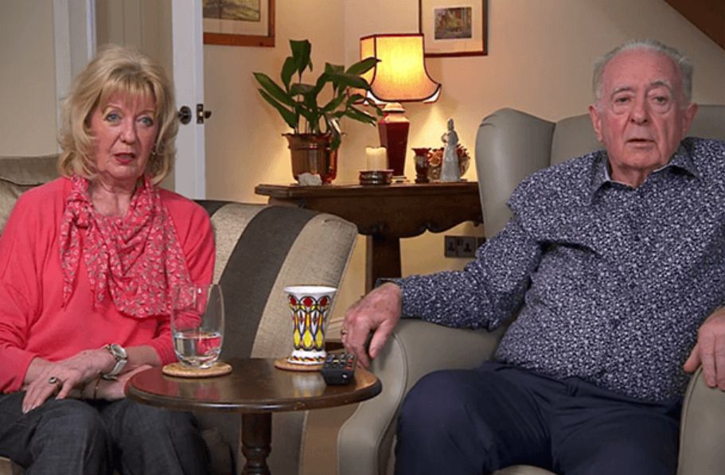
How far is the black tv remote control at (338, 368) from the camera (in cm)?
188.0
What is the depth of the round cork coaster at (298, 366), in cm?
199.9
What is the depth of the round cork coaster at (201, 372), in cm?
196.2
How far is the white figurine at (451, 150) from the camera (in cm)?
479.7
